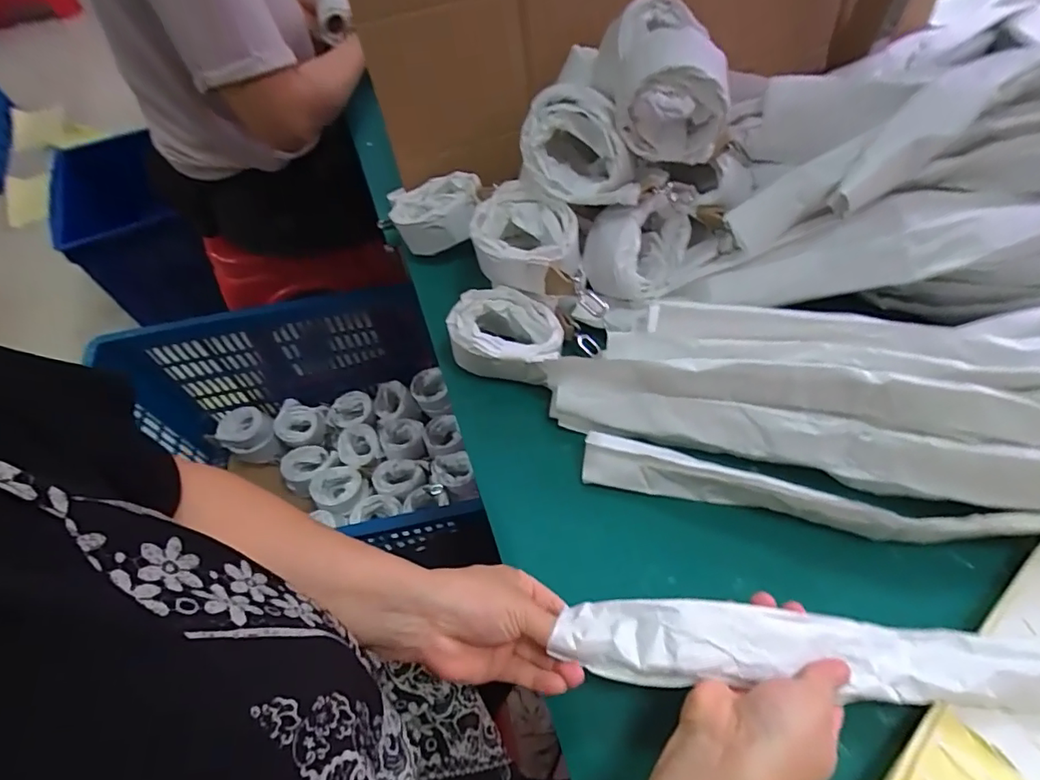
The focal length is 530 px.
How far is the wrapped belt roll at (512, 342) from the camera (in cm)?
49.5
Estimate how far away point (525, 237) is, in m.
0.48
